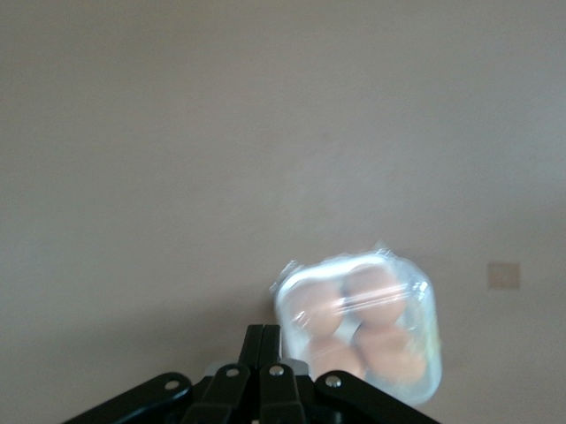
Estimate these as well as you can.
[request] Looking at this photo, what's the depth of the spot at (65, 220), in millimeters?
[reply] ~281 mm.
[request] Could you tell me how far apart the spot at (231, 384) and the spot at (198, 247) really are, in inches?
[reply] ~7.3 in.
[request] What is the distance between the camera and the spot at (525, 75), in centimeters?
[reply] ~31.8 cm.
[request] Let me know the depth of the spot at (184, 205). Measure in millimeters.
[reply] ~288 mm.
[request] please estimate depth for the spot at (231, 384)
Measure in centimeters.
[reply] ~11.1 cm.
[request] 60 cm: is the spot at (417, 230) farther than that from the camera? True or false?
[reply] False.
